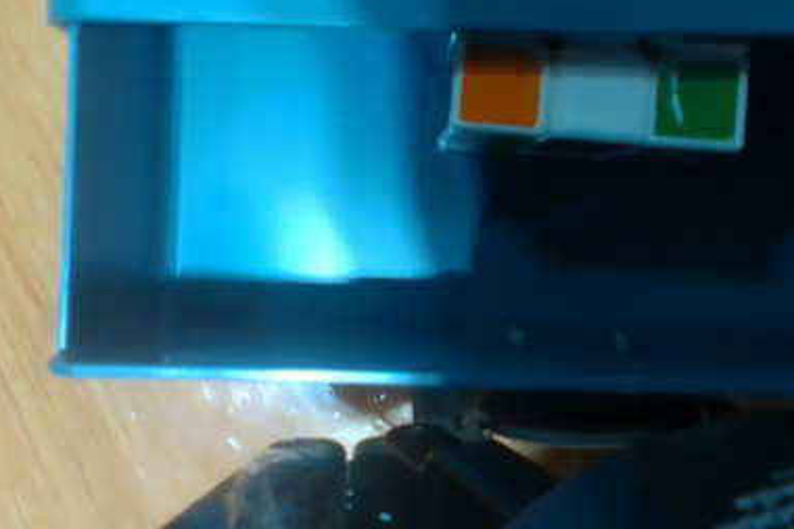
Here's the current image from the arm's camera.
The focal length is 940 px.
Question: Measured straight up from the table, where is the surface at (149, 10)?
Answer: 7.5 cm

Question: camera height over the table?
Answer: 24.4 cm

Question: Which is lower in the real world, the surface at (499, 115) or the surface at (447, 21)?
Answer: the surface at (499, 115)

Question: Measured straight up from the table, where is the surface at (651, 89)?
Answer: 5.1 cm

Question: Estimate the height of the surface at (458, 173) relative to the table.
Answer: 0.0 cm

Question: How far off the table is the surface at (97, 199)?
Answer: 4.6 cm

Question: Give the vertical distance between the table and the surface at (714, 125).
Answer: 5.2 cm

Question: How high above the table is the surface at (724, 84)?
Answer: 5.2 cm

